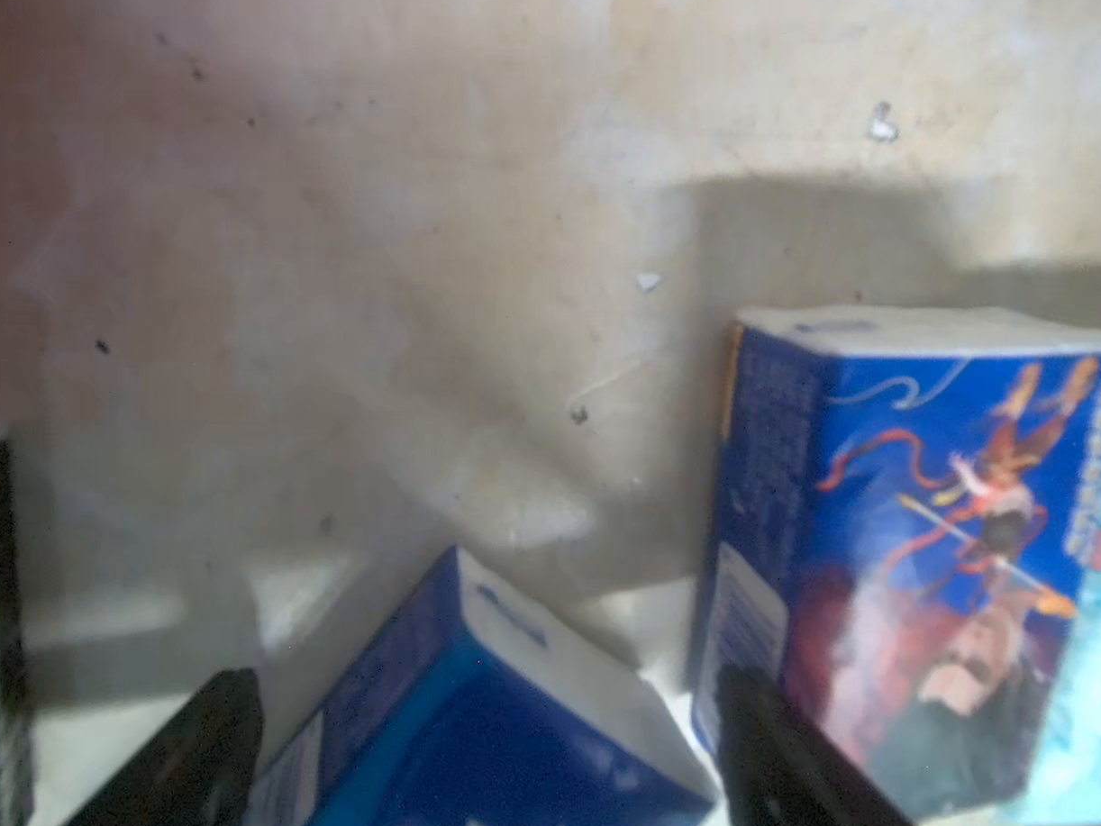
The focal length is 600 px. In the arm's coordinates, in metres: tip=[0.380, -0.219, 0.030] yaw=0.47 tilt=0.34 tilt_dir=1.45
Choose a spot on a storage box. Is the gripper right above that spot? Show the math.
Storage box: at (920, 431)
Spot straight below the gripper: (501, 699)
Offset right in the image ≈ 0.051 m
Offset up in the image ≈ 0.044 m
Image right, in the arm's axes = (cos(yaw), sin(yaw)) = (cos(0.47), sin(0.47)) = (0.892, 0.453)
Image up, in the arm's axes = (-sin(yaw), cos(yaw)) = (-0.453, 0.892)
Move = offset right · image right + offset up · image up = 0.051 · (0.892, 0.453) + 0.044 · (-0.453, 0.892) = (0.026, 0.062) m
Goal = tip + move = (0.380, -0.219) + (0.026, 0.062) = (0.406, -0.157) m
Distance to move = √(0.026² + 0.062²) = 0.067 m
Lined up (within 0.02 m)? 0.067 ≥ 0.02, so no
